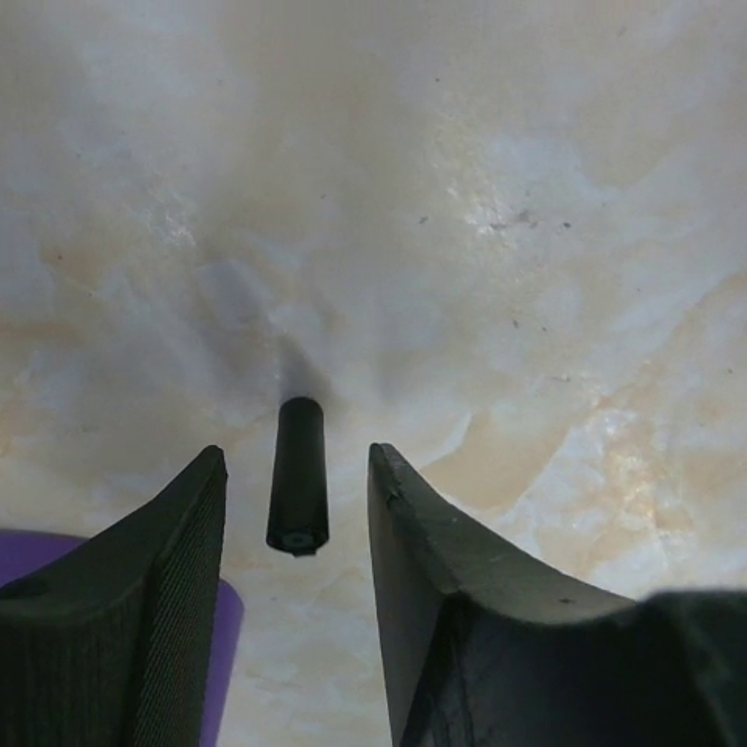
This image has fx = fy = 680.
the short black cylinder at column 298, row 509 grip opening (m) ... 0.011
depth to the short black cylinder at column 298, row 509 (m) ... 0.131
